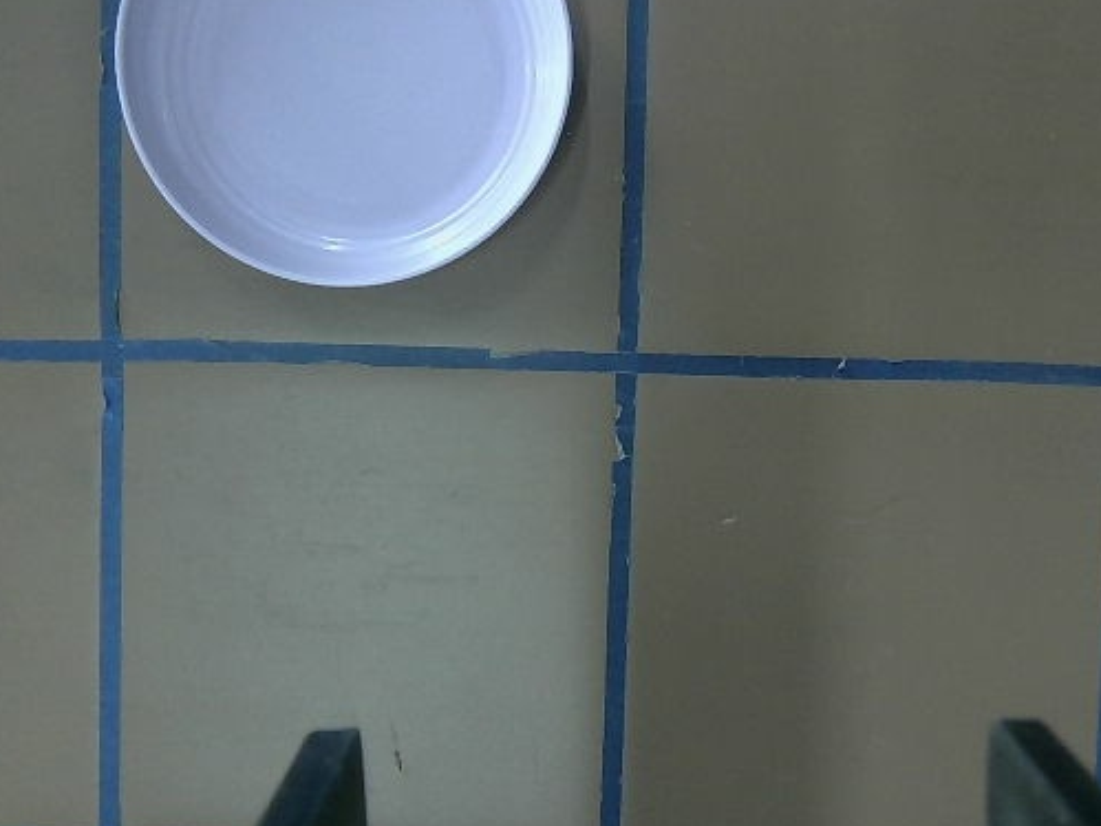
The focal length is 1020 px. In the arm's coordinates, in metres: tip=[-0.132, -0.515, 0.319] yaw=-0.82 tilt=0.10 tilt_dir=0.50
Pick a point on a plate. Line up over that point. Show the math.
Plate: at (343, 45)
Going straight down, the gripper lands at: (606, 492)
Offset right in the image ~ -0.116 m
Offset up in the image ~ 0.211 m
Image right, in the arm's axes = (cos(yaw), sin(yaw)) = (cos(-0.82), sin(-0.82)) = (0.682, -0.731)
Image up, in the arm's axes = (-sin(yaw), cos(yaw)) = (0.731, 0.682)
Move = offset right * image right + offset up * image up = -0.116 * (0.682, -0.731) + 0.211 * (0.731, 0.682) = (0.075, 0.229) m
New position = tip + move = (-0.132, -0.515) + (0.075, 0.229) = (-0.057, -0.286) m
Length of the move = sqrt(0.075**2 + 0.229**2) = 0.241 m
Lined up before the move (within 0.02 m)? 0.241 >= 0.02, so no
